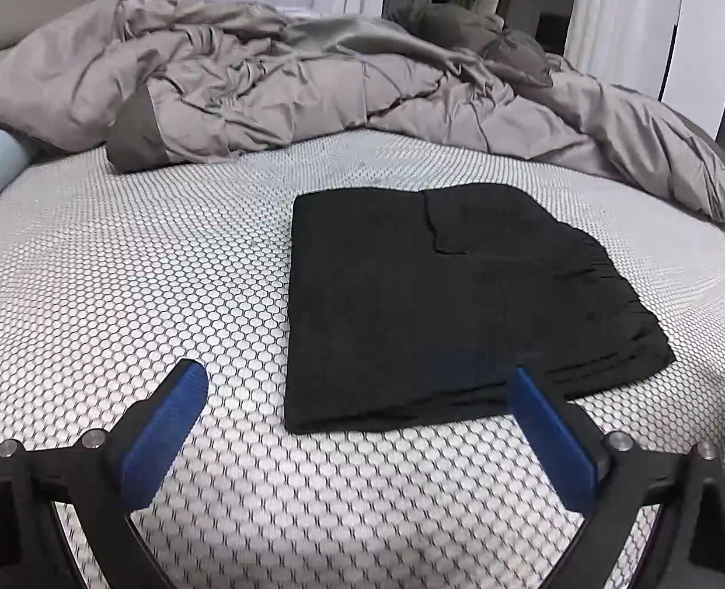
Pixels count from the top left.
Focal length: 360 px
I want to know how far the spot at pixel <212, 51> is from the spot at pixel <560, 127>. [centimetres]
Approx. 85.0 centimetres.

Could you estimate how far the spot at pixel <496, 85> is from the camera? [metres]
Approx. 0.716 metres.

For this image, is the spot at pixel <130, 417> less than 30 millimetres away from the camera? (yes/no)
No.

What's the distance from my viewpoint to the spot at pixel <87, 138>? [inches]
Approx. 20.0 inches.

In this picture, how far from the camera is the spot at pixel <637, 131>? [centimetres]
Approx. 64.4 centimetres.

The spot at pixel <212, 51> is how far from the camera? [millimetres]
Approx. 652 millimetres.

